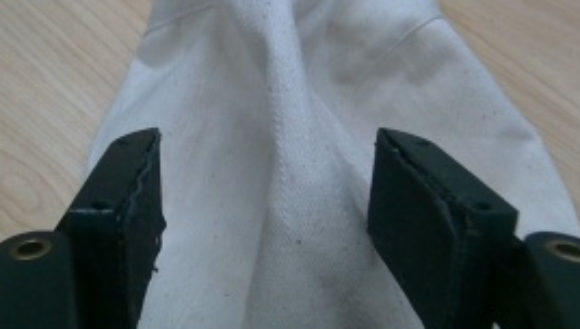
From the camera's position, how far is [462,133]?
0.210 metres

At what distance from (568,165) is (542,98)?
0.037m

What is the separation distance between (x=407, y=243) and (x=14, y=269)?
65mm

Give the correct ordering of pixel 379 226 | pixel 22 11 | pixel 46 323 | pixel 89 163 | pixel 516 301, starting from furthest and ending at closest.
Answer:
pixel 22 11
pixel 89 163
pixel 379 226
pixel 516 301
pixel 46 323

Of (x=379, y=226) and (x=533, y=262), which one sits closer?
(x=533, y=262)

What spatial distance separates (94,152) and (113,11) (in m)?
0.087

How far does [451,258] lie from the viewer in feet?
0.249

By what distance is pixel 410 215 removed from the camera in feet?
0.289

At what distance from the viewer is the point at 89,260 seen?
0.069m

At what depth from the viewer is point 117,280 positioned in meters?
0.070

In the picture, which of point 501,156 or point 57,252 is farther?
point 501,156

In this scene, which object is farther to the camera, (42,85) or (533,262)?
(42,85)

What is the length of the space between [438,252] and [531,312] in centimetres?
1.6

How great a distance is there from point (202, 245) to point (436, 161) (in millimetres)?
123

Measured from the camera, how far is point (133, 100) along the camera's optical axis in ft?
0.678

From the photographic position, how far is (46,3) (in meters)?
0.241

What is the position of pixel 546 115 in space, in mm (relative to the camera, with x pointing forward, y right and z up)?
(251, 126, 25)

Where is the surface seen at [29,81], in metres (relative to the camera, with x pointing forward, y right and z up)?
(0.222, -0.133, 0.042)

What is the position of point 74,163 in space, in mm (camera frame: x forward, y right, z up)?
(208, -100, 0)

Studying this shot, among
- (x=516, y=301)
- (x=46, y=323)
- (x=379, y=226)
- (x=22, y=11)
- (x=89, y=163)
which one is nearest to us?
(x=46, y=323)

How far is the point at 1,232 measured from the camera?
19.2 cm

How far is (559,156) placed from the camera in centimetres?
24.3

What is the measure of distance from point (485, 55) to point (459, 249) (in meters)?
0.215
